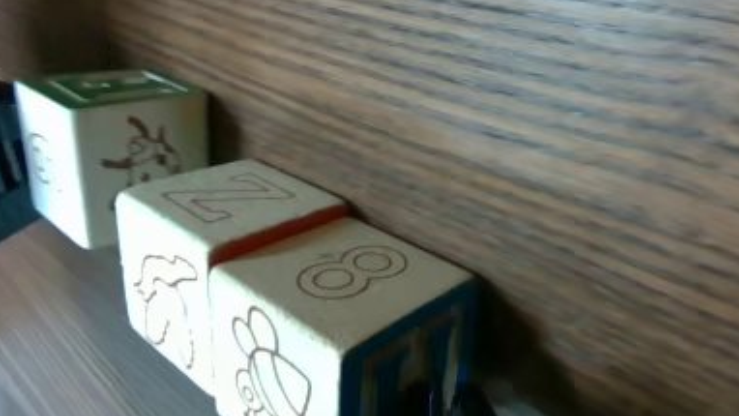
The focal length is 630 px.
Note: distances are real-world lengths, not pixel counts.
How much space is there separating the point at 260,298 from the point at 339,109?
3.8 cm

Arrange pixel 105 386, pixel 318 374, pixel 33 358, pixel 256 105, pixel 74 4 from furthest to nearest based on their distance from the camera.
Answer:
1. pixel 33 358
2. pixel 105 386
3. pixel 74 4
4. pixel 256 105
5. pixel 318 374

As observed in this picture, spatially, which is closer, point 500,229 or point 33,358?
point 500,229

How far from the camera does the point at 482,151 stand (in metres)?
0.093

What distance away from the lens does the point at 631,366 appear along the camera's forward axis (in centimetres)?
8.4

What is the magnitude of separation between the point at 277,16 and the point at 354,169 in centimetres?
3.3

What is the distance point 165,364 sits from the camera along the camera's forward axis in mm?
202

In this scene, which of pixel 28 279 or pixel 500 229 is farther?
pixel 28 279

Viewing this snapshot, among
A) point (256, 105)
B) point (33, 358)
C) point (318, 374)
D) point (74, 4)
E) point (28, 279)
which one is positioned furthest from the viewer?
point (33, 358)

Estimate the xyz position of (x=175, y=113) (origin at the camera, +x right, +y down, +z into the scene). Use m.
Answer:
(-0.041, -0.020, 0.138)

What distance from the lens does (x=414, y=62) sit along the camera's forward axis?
0.098 metres

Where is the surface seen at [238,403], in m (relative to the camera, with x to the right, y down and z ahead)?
(-0.020, 0.031, 0.104)

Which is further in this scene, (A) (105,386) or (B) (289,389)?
(A) (105,386)

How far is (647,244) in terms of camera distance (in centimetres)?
7.8

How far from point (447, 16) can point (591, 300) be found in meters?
0.046

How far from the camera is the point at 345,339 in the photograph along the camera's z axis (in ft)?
0.275

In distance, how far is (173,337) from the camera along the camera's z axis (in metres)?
0.115

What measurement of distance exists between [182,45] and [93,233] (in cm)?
4.5

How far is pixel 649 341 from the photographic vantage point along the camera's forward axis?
81mm

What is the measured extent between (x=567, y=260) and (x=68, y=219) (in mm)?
104

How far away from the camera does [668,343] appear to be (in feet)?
0.260

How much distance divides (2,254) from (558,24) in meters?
0.295

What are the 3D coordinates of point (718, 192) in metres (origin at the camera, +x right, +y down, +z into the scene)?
(0.041, -0.002, 0.069)
